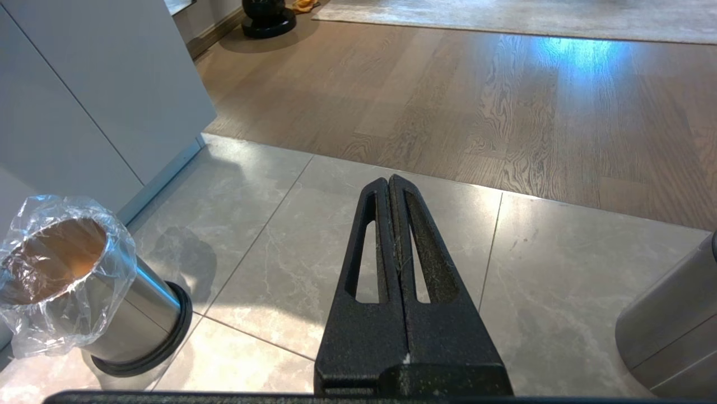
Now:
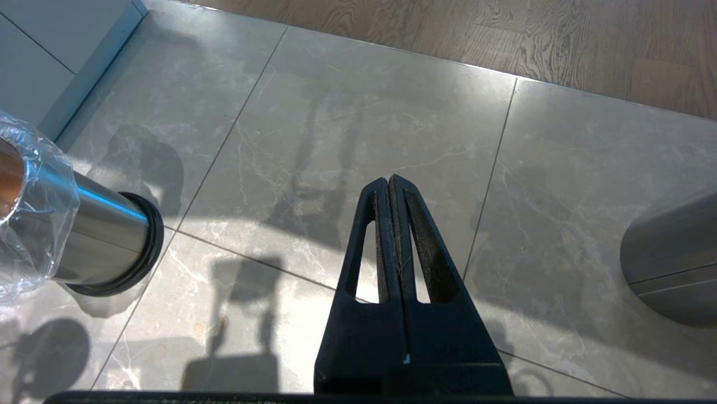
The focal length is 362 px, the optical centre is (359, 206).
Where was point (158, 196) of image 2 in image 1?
[191, 285]
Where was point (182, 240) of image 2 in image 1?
[207, 325]
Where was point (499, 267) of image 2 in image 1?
[502, 353]
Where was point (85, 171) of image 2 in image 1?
hidden
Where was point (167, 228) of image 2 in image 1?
[195, 313]
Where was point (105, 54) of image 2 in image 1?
[168, 172]
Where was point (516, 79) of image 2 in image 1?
[502, 193]
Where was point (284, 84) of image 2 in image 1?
[309, 196]
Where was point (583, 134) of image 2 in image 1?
[564, 235]
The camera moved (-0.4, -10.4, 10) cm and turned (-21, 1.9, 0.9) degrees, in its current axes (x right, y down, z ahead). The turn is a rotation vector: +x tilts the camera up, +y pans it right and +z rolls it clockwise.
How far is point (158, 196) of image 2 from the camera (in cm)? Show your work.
Same point in image 1: (191, 285)
Lens distortion: small
Without the rotation = (191, 285) rotated by (21, -1.9, -0.9) degrees = (179, 154)
Shift in y = 154 - 196 = -42 px
Pixels from centre = 154 - 206 = -52 px
Depth = (focal length · move down - pixels from centre · move ahead) / shift = (362 · (-10.4) - (-52) · 10) / (-42) = (-3764.8 - (-520)) / (-42) = -3244.8 / (-42) = 77.3 cm
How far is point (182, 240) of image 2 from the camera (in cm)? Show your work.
Same point in image 1: (207, 325)
Lens distortion: small
Without the rotation = (207, 325) rotated by (21, -1.9, -0.9) degrees = (202, 191)
Shift in y = 191 - 240 = -49 px
Pixels from centre = 191 - 206 = -15 px
Depth = (focal length · move down - pixels from centre · move ahead) / shift = (362 · (-10.4) - (-15) · 10) / (-49) = (-3764.8 - (-150)) / (-49) = -3614.8 / (-49) = 73.8 cm
